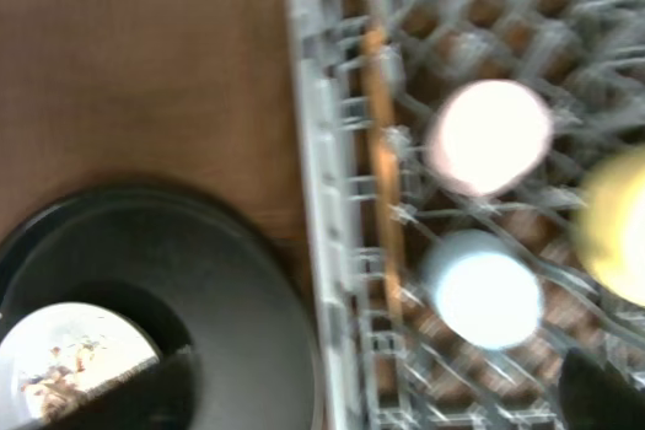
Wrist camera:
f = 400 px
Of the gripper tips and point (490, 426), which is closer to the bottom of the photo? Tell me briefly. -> Point (490, 426) is nearer the bottom of the photo than the gripper tips.
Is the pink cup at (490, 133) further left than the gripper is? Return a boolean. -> False
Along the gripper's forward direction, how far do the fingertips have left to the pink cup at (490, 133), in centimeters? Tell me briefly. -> 16.4 centimeters in the pointing direction.
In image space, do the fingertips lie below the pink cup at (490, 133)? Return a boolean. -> True.
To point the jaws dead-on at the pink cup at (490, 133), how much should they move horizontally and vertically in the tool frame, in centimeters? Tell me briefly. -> Move the gripper 6.7 centimeters right and 2.0 centimeters up.
